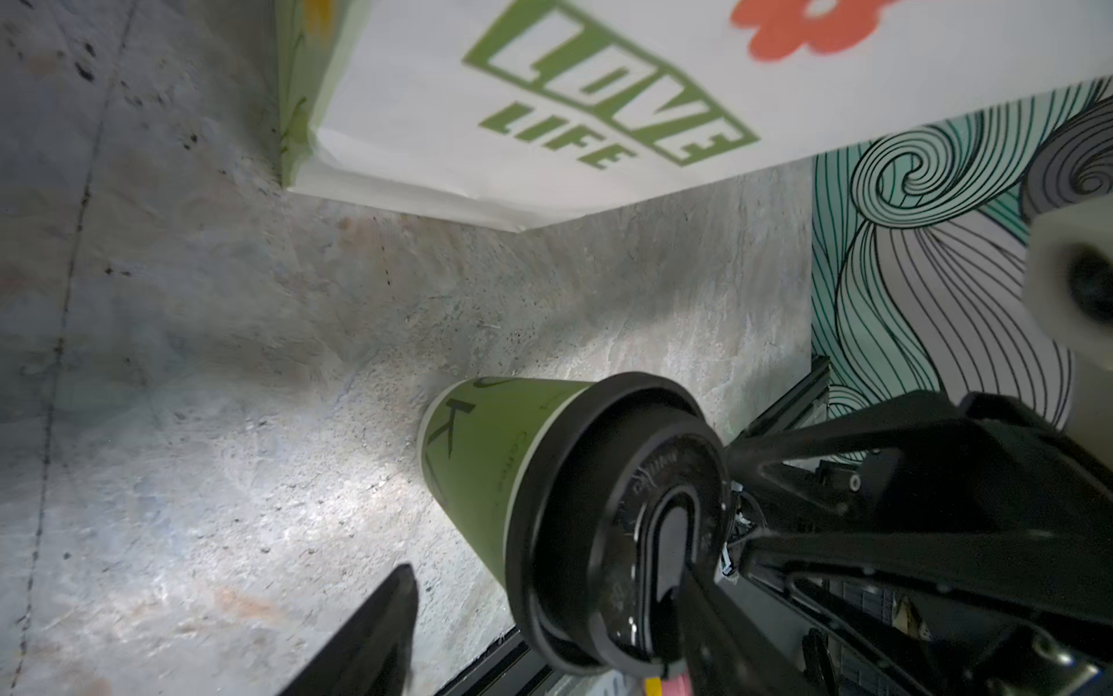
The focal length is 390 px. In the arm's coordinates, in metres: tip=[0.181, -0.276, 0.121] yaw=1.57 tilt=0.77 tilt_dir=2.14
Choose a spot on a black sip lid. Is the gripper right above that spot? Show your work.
Black sip lid: pixel (620, 513)
Where the gripper would land: (513, 559)
Error right in the image: about 0.021 m
Error up in the image: about 0.012 m
Image right, in the arm's axes = (cos(yaw), sin(yaw)) = (cos(1.57), sin(1.57)) = (0.001, 1.000)
Image up, in the arm's axes = (-sin(yaw), cos(yaw)) = (-1.000, 0.001)
Move = error right * image right + error up * image up = 0.021 * (0.001, 1.000) + 0.012 * (-1.000, 0.001) = (-0.012, 0.021) m
Goal = tip + move = (0.181, -0.276) + (-0.012, 0.021) = (0.169, -0.255) m
Distance to move = sqrt((-0.012)^2 + 0.021^2) = 0.024 m
Lined up (within 0.02 m)? 0.024 >= 0.02, so no
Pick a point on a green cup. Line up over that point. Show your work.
Green cup: pixel (488, 419)
Where the gripper would land: (513, 559)
Error right in the image: about 0.015 m, ignoring height (the point only appears left of the landing spot because of the viewpoint)
Error up in the image: about 0.027 m
Image right, in the arm's axes = (cos(yaw), sin(yaw)) = (cos(1.57), sin(1.57)) = (0.001, 1.000)
Image up, in the arm's axes = (-sin(yaw), cos(yaw)) = (-1.000, 0.001)
Move = error right * image right + error up * image up = 0.015 * (0.001, 1.000) + 0.027 * (-1.000, 0.001) = (-0.027, 0.015) m
Goal = tip + move = (0.181, -0.276) + (-0.027, 0.015) = (0.154, -0.261) m
Distance to move = sqrt((-0.027)^2 + 0.015^2) = 0.031 m
Lined up before moving (within 0.02 m)? 0.031 >= 0.02, so no
